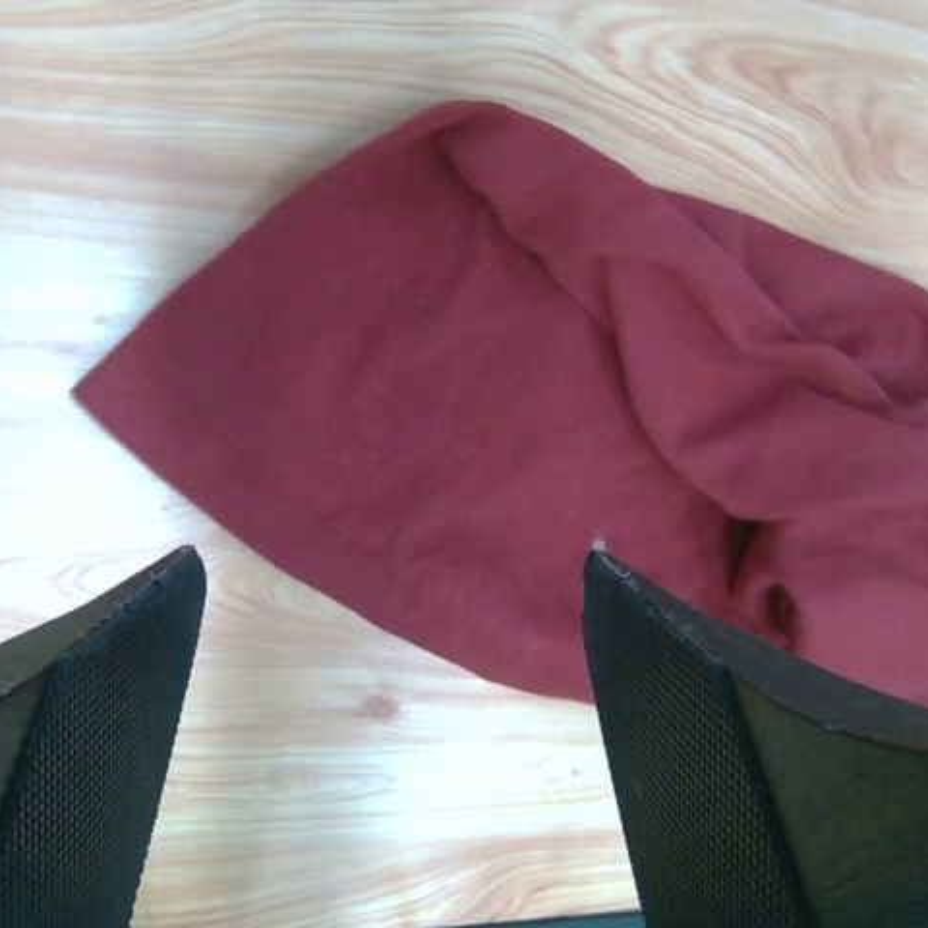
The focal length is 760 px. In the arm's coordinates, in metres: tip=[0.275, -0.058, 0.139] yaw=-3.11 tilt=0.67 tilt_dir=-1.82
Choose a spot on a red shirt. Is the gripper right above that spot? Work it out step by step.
Red shirt: at (538, 428)
Going straight down, the gripper lands at: (317, 448)
Gap right in the picture ≈ 0.085 m
Gap up in the picture ≈ 0.004 m
Picture right, in the arm's axes = (cos(yaw), sin(yaw)) = (cos(-3.11), sin(-3.11)) = (-1.000, -0.032)
Picture up, in the arm's axes = (-sin(yaw), cos(yaw)) = (0.032, -1.000)
Move = gap right × picture right + gap up × picture up = 0.085 × (-1.000, -0.032) + 0.004 × (0.032, -1.000) = (-0.085, -0.007) m
Target = tip + move = (0.275, -0.058) + (-0.085, -0.007) = (0.190, -0.065) m
Length of the move = √((-0.085)² + (-0.007)²) = 0.085 m
Lined up (within 0.02 m)? 0.085 ≥ 0.02, so no
